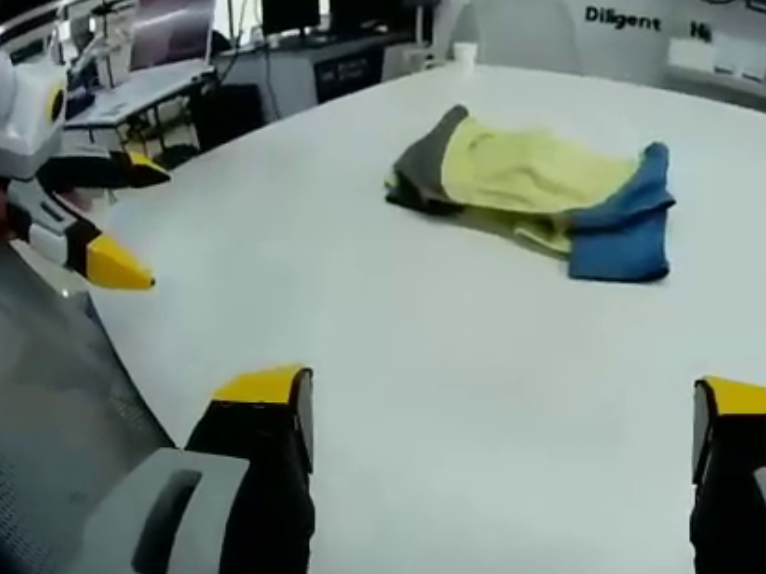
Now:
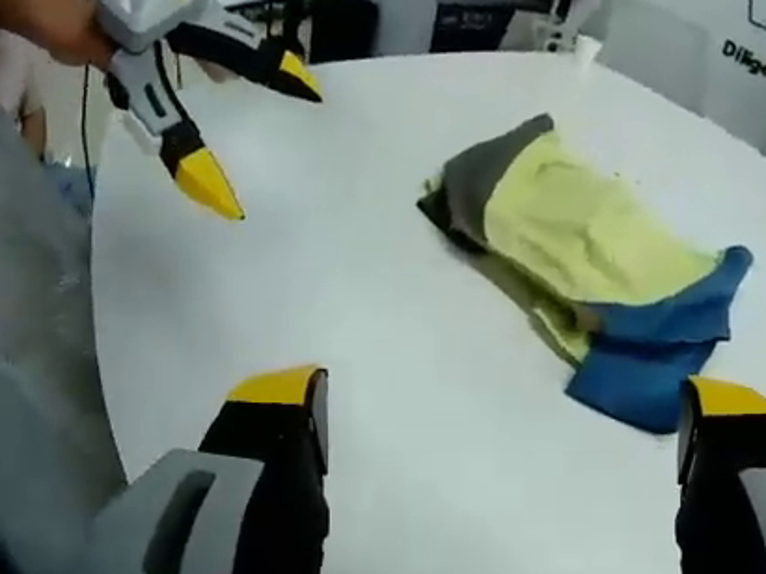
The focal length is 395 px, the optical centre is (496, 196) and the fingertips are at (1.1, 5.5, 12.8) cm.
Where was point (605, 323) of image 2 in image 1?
[575, 218]
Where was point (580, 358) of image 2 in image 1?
[567, 249]
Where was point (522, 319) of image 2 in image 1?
[508, 244]
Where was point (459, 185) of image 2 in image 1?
[414, 172]
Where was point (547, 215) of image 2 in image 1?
[492, 169]
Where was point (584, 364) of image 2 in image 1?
[571, 252]
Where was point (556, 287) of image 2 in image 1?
[526, 210]
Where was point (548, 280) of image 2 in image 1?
[517, 209]
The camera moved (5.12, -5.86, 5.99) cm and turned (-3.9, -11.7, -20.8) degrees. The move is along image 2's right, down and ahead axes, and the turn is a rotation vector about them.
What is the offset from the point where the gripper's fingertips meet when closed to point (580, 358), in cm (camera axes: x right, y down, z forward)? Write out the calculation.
Match in image 1: (567, 249)
Lens distortion: too large to triangulate
Depth by eye ≈ 25.6 cm
Right of the camera ≈ 5.9 cm
Down from the camera ≈ 11.4 cm
Offset = (right, down, depth) - fingertips = (5.9, 11.4, 25.6) - (1.1, 5.5, 12.8) = (4.8, 5.9, 12.8) cm
Between the fingers? no
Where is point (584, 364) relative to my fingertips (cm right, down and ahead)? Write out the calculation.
Match in image 1: (571, 252)
Lens distortion: too large to triangulate
Depth by eye ≈ 25.0 cm
Right of the camera ≈ 6.1 cm
Down from the camera ≈ 11.5 cm
Offset = (right, down, depth) - fingertips = (6.1, 11.5, 25.0) - (1.1, 5.5, 12.8) = (5.0, 6.0, 12.2) cm
Between the fingers? no
